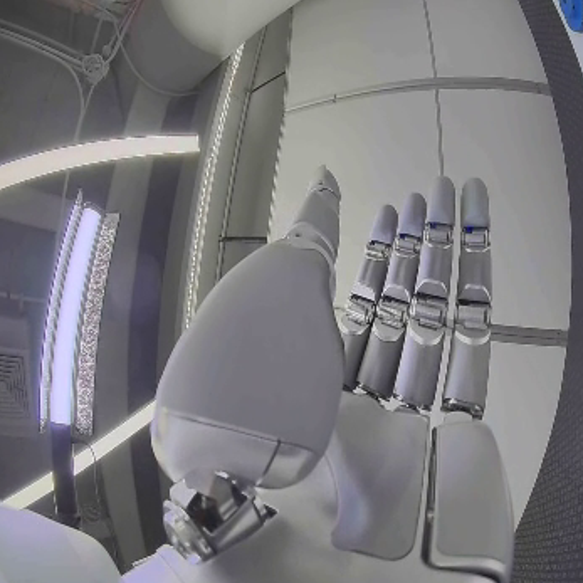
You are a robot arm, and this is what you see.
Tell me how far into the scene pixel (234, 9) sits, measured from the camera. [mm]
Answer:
821 mm
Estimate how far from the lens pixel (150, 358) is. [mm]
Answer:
1468 mm
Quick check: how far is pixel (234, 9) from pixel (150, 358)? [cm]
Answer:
182.2 cm
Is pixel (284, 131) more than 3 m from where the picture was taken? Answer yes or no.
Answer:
no
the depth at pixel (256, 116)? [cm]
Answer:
156.3 cm
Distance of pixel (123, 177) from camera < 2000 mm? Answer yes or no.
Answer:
yes
